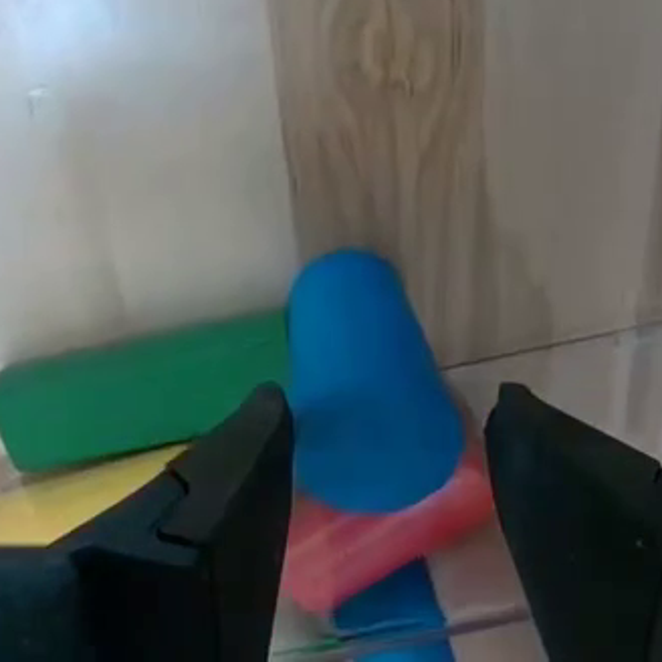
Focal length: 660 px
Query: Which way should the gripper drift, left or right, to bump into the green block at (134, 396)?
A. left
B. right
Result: A
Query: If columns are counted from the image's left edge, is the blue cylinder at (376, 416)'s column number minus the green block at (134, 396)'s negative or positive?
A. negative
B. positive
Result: B
